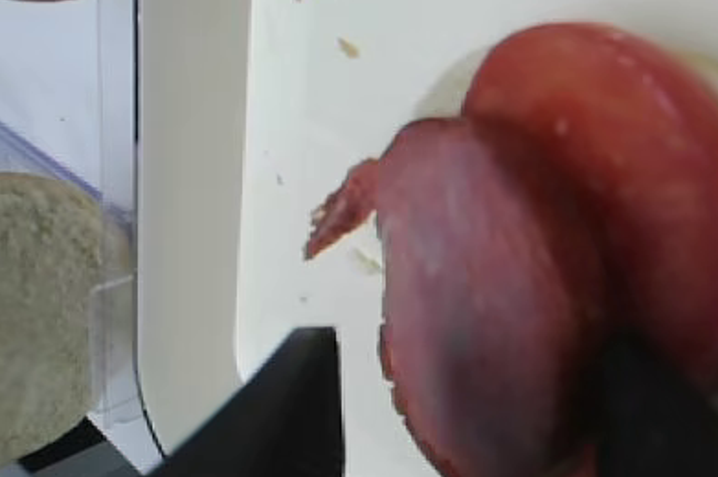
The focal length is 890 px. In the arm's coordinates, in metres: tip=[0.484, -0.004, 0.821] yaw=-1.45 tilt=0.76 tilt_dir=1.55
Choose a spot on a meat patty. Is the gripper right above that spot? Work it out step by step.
Meat patty: pixel (478, 310)
Where the gripper would land: (483, 392)
Error right in the image: about -0.002 m
Error up in the image: about 0.011 m
Image right, in the arm's axes = (cos(yaw), sin(yaw)) = (cos(-1.45), sin(-1.45)) = (0.121, -0.993)
Image up, in the arm's axes = (-sin(yaw), cos(yaw)) = (0.993, 0.121)
Move = error right * image right + error up * image up = -0.002 * (0.121, -0.993) + 0.011 * (0.993, 0.121) = (0.011, 0.003) m
Goal = tip + move = (0.484, -0.004) + (0.011, 0.003) = (0.495, -0.001) m
Distance to move = sqrt(0.011^2 + 0.003^2) = 0.011 m
Lined up (within 0.02 m)? 0.011 < 0.02, so yes
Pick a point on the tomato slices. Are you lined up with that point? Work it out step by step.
Tomato slices: pixel (678, 200)
Where the gripper would land: (483, 392)
Error right in the image: about 0.015 m
Error up in the image: about 0.025 m
Image right, in the arm's axes = (cos(yaw), sin(yaw)) = (cos(-1.45), sin(-1.45)) = (0.121, -0.993)
Image up, in the arm's axes = (-sin(yaw), cos(yaw)) = (0.993, 0.121)
Move = error right * image right + error up * image up = 0.015 * (0.121, -0.993) + 0.025 * (0.993, 0.121) = (0.027, -0.012) m
Goal = tip + move = (0.484, -0.004) + (0.027, -0.012) = (0.511, -0.016) m
Distance to move = sqrt(0.027^2 + (-0.012)^2) = 0.030 m
Lined up (within 0.02 m)? 0.030 >= 0.02, so no
